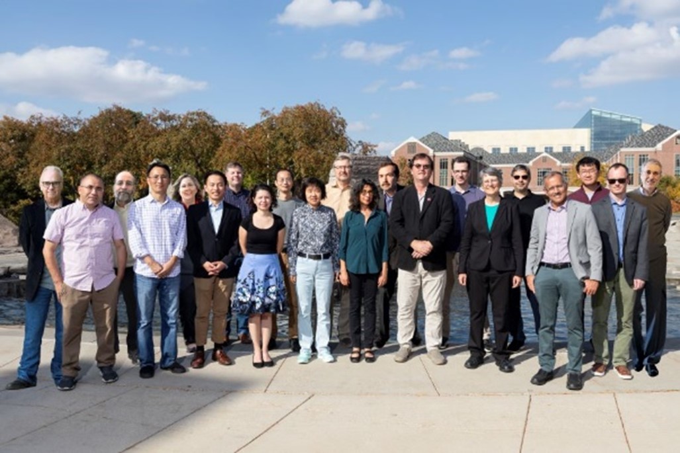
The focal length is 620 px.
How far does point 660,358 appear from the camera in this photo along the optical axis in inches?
240

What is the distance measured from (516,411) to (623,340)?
5.36 ft

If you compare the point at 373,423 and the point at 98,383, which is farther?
the point at 98,383

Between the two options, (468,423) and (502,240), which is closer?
(468,423)

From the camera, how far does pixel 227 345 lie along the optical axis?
6.91 metres

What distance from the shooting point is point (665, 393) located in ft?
17.5

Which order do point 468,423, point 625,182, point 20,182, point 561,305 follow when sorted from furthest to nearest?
point 20,182
point 561,305
point 625,182
point 468,423

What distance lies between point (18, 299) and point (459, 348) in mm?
10577

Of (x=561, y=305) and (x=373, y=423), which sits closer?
(x=373, y=423)

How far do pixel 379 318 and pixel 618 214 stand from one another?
2729mm

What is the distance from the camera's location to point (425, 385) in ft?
18.4

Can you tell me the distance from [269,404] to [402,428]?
1.18 m

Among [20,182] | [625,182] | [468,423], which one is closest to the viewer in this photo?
[468,423]

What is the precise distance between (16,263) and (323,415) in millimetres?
14661

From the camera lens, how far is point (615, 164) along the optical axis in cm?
573

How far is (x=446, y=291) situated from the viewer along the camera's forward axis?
682cm

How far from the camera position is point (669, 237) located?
105 ft

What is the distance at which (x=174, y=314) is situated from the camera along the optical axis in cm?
597

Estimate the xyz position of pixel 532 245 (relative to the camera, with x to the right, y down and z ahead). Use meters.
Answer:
(1.80, 0.17, 5.82)

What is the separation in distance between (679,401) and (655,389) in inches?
13.3

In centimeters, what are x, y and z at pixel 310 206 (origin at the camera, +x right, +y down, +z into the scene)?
(-30, -20, 635)

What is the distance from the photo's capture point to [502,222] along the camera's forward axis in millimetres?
6008

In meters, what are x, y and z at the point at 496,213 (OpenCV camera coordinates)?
(1.52, -0.13, 6.06)
